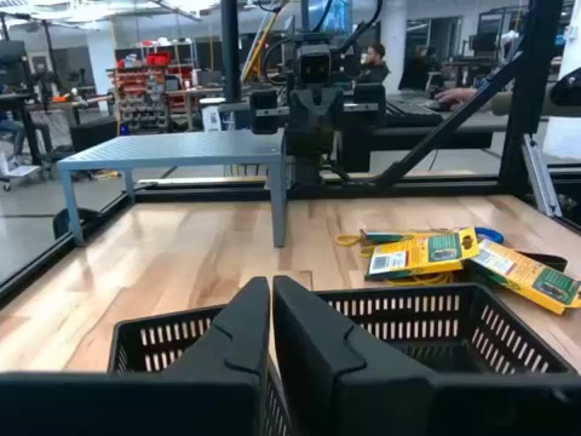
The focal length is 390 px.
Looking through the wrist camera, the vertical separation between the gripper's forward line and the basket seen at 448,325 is 14.8 cm down.
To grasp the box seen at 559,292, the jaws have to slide right.
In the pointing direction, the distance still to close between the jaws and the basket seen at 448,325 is 19.7 cm.
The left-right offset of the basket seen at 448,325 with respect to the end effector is 17.7 cm right.
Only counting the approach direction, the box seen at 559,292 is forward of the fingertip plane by 24.0 cm.
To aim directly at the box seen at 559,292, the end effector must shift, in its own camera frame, down.
